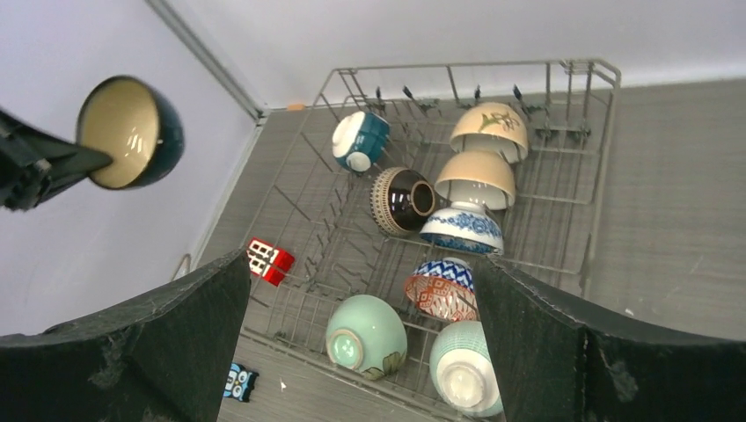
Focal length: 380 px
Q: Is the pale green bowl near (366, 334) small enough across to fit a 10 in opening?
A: Yes.
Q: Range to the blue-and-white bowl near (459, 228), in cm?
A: About 48.4 cm.
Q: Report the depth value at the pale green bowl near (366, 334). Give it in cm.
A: About 48.1 cm.
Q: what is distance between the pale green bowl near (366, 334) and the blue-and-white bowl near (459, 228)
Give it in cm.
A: About 17.9 cm.
